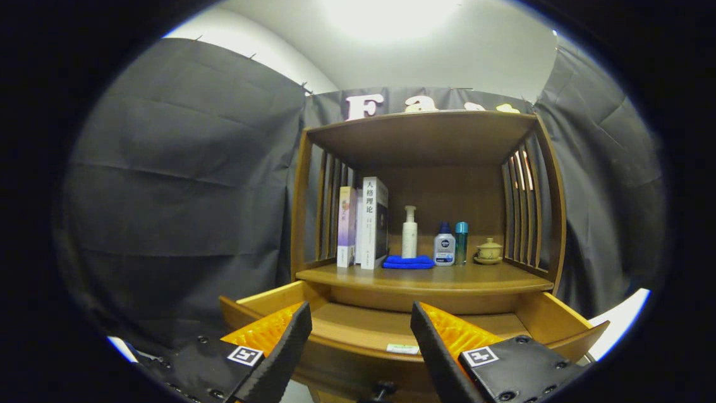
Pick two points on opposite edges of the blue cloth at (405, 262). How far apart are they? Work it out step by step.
Physical size ~ 13.1 cm
Opposite edges: (384, 262), (433, 262)
Apparent size = 433 - 384 = 49 px
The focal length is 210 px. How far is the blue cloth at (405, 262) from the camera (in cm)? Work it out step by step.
Depth = focal length * physical size / apparent size = 210 * 13.1 / 49 = 56.1 cm
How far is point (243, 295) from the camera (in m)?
0.78
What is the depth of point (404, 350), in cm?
28.2
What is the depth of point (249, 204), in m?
0.93
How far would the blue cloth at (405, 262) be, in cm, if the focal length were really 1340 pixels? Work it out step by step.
Depth = focal length * physical size / apparent size = 1340 * 13.1 / 49 = 358.2 cm
